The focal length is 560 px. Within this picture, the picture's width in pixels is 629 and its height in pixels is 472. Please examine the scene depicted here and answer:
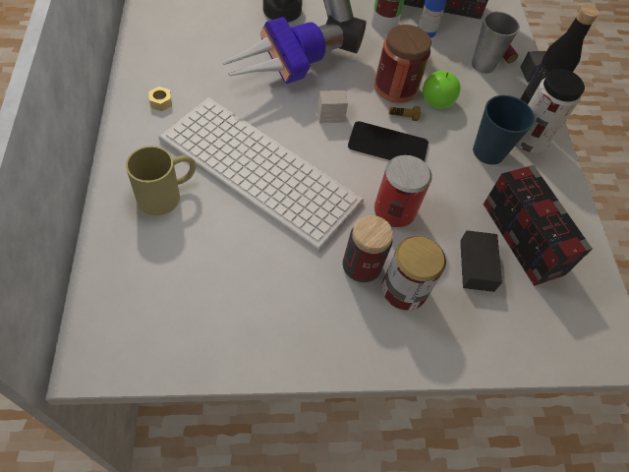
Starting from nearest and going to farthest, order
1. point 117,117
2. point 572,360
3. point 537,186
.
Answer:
point 572,360
point 537,186
point 117,117

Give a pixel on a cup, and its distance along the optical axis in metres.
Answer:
(496, 138), 0.980 metres

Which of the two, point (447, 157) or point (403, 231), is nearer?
point (403, 231)

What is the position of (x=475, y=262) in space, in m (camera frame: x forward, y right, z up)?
(0.896, 0.256, -0.041)

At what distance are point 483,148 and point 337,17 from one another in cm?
37.5

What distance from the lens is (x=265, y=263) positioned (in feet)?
2.956

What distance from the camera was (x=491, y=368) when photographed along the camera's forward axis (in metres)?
0.843

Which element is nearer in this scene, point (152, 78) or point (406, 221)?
point (406, 221)

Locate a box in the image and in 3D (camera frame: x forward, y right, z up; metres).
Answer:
(536, 225), at (0.876, 0.345, 0.016)

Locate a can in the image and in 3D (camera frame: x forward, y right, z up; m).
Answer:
(402, 190), at (0.867, 0.136, 0.070)

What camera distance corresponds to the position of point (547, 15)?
2.388 m

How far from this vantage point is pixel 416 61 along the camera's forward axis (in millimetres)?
1022

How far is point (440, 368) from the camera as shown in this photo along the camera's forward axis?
2.742ft

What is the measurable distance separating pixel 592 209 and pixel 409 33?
461mm

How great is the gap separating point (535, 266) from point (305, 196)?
39.3 centimetres

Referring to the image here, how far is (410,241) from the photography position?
816 millimetres

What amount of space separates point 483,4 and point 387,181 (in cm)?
61.3

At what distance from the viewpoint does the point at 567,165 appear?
3.498ft

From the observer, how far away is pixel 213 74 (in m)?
1.108

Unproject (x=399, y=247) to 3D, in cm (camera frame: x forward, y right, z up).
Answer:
(81.0, 12.2, -1.6)
